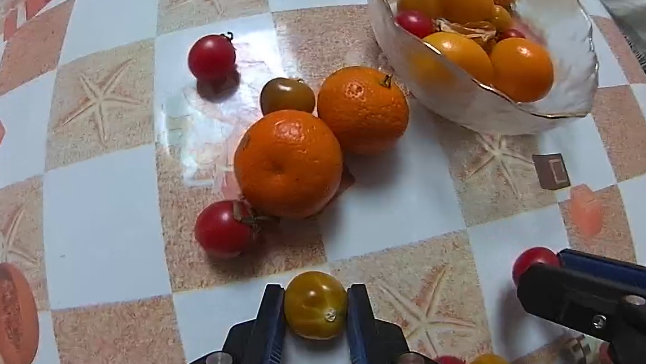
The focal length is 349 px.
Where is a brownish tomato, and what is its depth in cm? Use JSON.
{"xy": [286, 95], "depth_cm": 13.1}
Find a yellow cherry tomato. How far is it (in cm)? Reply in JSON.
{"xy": [314, 306], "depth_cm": 11.8}
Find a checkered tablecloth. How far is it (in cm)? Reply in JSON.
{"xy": [99, 215], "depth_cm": 13.2}
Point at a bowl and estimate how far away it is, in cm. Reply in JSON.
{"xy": [567, 91], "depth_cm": 13.8}
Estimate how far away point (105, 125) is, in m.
0.143
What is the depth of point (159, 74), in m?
0.152
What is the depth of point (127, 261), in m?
0.129
